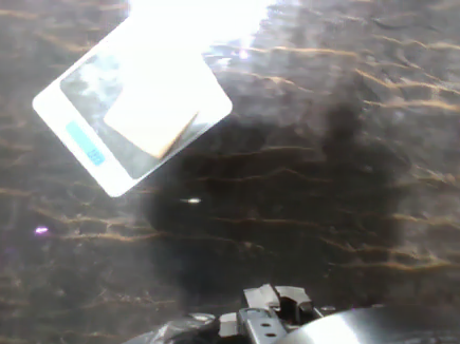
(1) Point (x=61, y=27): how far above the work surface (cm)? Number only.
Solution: 0.0
